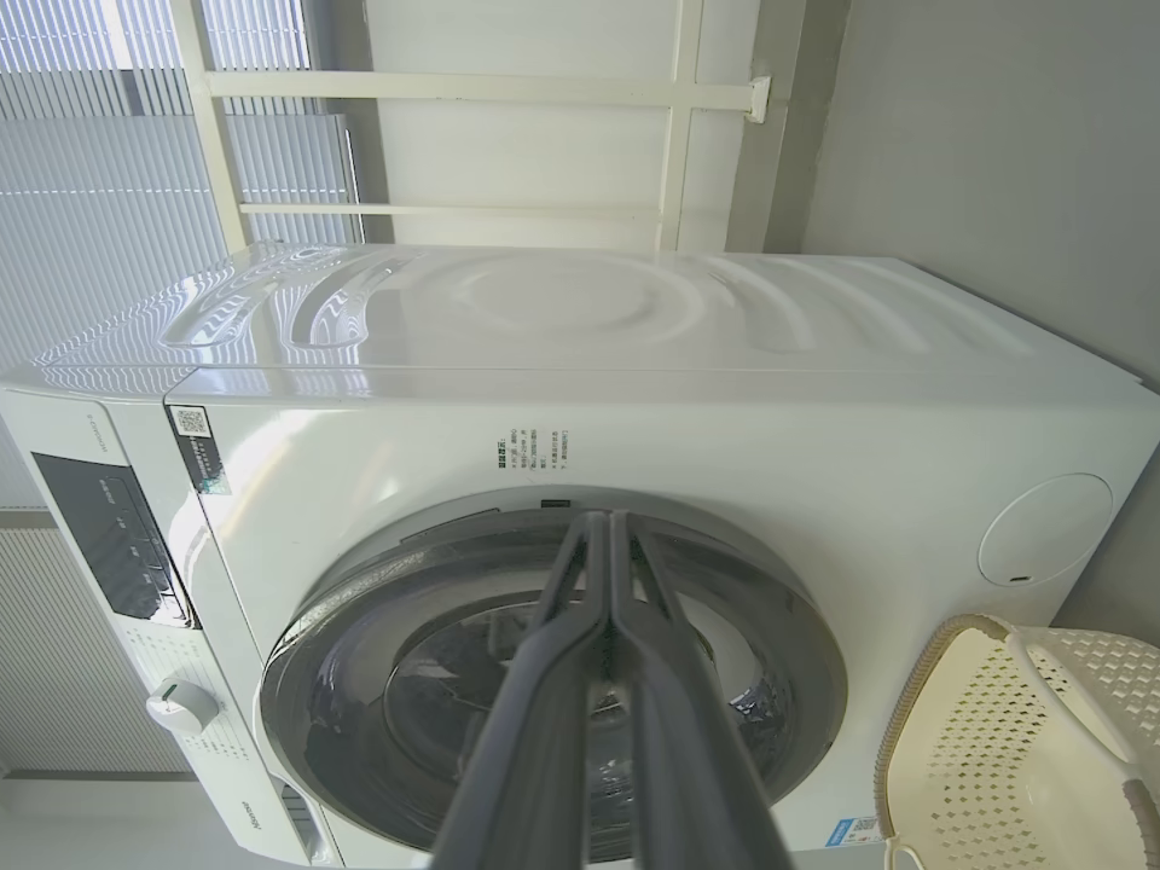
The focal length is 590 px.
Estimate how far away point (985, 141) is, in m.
0.63
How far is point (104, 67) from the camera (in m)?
0.87
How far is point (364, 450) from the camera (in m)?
0.36
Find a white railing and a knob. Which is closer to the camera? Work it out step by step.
White railing: pixel (346, 88), depth ≈ 83.0 cm
Knob: pixel (180, 705), depth ≈ 43.9 cm
Comparison: 43.9 < 83.0
Closer to the camera: knob
